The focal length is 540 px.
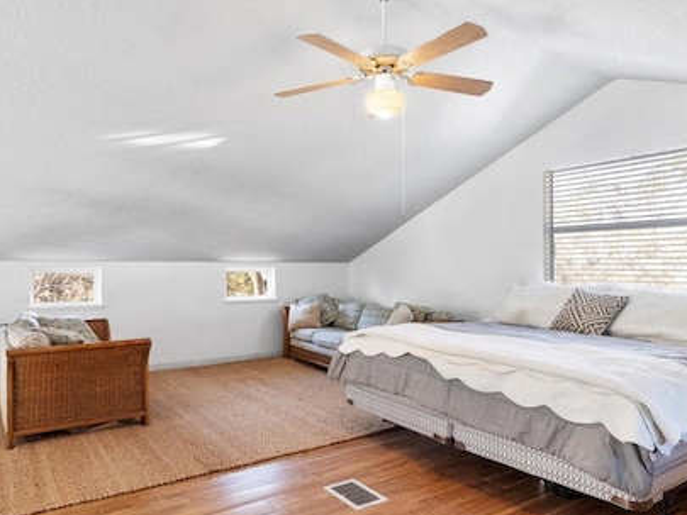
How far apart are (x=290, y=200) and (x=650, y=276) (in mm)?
3249

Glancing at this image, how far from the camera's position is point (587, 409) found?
2416mm

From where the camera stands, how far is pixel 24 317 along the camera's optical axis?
166 inches

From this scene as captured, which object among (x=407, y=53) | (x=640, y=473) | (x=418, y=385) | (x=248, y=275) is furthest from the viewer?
(x=248, y=275)

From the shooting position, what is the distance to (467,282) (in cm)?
586

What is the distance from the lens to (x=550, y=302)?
14.6 ft

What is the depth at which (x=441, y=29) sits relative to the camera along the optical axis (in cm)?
357

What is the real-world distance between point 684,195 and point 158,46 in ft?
13.1

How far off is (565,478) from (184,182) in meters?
3.64

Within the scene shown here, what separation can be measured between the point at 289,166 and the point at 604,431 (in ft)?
10.9

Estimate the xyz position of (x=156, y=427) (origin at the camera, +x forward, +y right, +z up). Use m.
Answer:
(3.93, -1.39, -1.27)

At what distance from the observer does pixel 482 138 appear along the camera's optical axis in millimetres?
5060

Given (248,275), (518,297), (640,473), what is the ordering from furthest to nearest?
(248,275) → (518,297) → (640,473)

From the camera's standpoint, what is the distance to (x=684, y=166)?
4272 millimetres

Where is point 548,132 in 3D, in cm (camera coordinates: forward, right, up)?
(514, 192, 117)

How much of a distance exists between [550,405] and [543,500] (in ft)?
2.10

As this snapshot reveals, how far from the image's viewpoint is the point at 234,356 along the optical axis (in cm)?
651

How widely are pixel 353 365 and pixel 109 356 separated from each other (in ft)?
5.82

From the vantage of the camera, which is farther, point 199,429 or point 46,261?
point 46,261

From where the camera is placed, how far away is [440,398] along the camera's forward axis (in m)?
3.16

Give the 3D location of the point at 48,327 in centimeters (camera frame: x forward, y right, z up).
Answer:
(422, -237, -57)

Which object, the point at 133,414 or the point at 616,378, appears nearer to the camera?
the point at 616,378

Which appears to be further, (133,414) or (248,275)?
(248,275)
